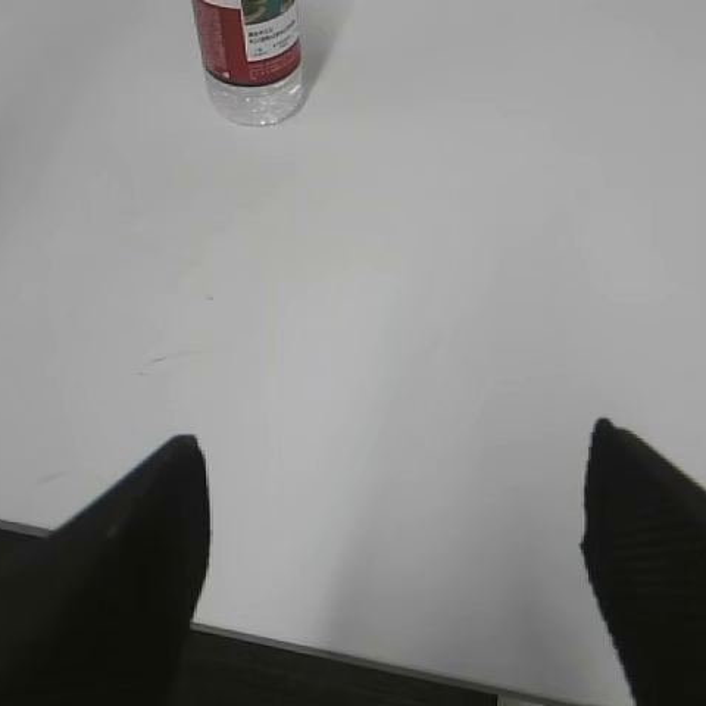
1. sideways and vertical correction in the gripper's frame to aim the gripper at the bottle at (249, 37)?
8.1 cm to the left and 5.1 cm up
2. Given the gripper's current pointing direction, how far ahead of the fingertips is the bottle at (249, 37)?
36.3 cm
